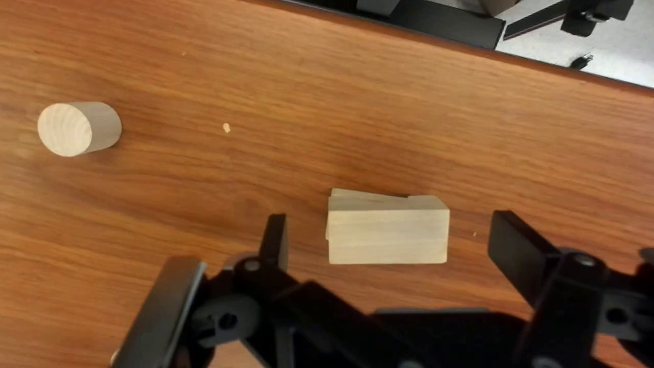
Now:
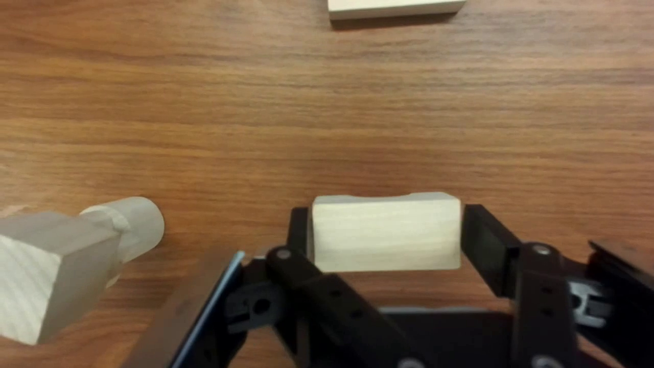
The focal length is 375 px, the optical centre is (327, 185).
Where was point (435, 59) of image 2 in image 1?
[390, 271]
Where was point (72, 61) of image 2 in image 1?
[117, 214]
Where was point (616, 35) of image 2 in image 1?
hidden
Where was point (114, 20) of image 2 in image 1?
[156, 191]
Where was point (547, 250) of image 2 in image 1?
on the gripper
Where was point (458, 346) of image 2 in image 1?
on the gripper
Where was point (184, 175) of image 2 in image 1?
hidden
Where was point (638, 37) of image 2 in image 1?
hidden
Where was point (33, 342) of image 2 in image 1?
out of view
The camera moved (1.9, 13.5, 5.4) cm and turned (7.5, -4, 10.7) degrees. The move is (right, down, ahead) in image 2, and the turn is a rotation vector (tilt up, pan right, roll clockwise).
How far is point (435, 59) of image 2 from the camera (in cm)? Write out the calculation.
Match in image 1: (390, 271)
Lens distortion: small
Corrected for the turn = (390, 271) rotated by (-7.5, 4, -10.7) degrees = (441, 309)
Shift in y = 309 - 59 = 250 px
Pixels from centre = 309 - 185 = 124 px
Depth = (focal length * move down - pixels from centre * move ahead) / shift = (375 * 13.5 - 124 * 5.4) / 250 = (5062.5 - 669.6) / 250 = 4392.9 / 250 = 17.6 cm
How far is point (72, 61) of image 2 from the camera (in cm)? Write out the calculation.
Match in image 1: (117, 214)
Lens distortion: small
Corrected for the turn = (117, 214) rotated by (-7.5, 4, -10.7) degrees = (159, 298)
Shift in y = 298 - 61 = 237 px
Pixels from centre = 298 - 185 = 113 px
Depth = (focal length * move down - pixels from centre * move ahead) / shift = (375 * 13.5 - 113 * 5.4) / 237 = (5062.5 - 610.2) / 237 = 4452.3 / 237 = 18.8 cm
